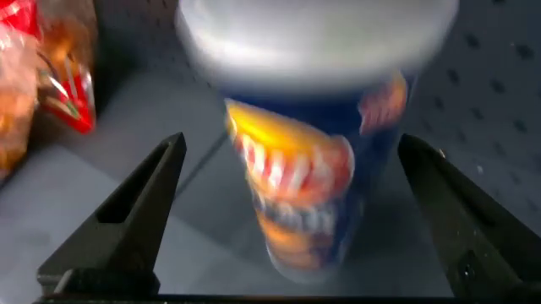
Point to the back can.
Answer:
(313, 152)

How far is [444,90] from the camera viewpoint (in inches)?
7.63

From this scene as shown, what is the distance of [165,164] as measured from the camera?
0.319ft

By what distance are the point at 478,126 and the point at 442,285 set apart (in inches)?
4.74

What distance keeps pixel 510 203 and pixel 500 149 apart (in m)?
0.063

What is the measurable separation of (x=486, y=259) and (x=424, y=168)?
0.119 ft

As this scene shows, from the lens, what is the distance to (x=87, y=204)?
0.280 meters

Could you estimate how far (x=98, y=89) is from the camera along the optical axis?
38.4cm

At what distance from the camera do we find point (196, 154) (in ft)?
1.002

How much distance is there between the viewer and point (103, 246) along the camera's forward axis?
0.068 metres

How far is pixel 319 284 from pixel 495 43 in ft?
0.642

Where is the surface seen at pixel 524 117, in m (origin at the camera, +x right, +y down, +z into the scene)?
(0.165, -0.023, 0.180)

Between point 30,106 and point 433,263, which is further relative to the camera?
point 30,106

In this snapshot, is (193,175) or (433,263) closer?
(433,263)

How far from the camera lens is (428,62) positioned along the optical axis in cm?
18.5

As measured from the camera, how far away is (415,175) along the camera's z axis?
108 millimetres

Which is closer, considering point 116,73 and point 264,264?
point 264,264

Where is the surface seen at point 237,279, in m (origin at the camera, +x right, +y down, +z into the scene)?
(-0.025, 0.101, 0.223)
